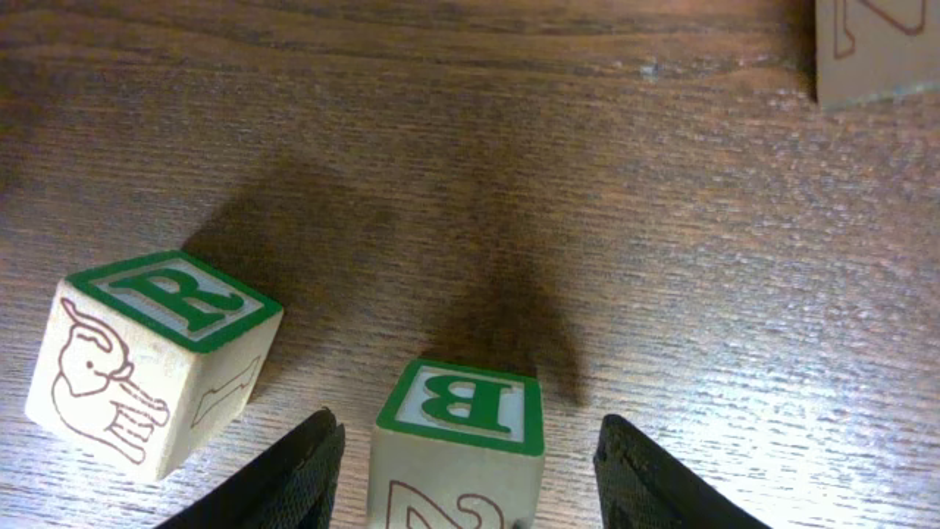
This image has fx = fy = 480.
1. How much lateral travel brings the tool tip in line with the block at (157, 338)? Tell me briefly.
I'd say 0.053 m left.
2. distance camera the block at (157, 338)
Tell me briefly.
Its depth is about 0.081 m.
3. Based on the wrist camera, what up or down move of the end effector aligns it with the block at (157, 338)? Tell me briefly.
Looks like 0.026 m up.
